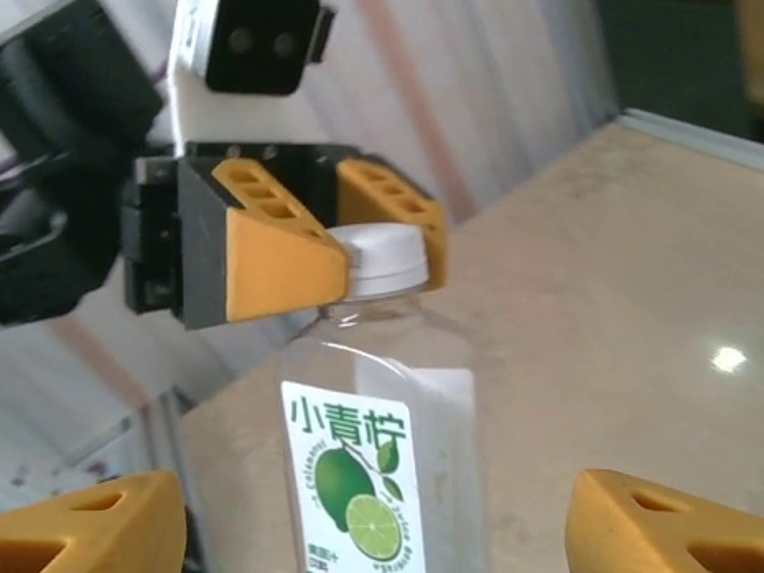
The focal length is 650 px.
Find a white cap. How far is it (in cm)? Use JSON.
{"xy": [387, 252], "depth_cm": 20.1}
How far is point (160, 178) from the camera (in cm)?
23.3
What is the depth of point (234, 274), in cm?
19.3
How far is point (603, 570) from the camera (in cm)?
8.1
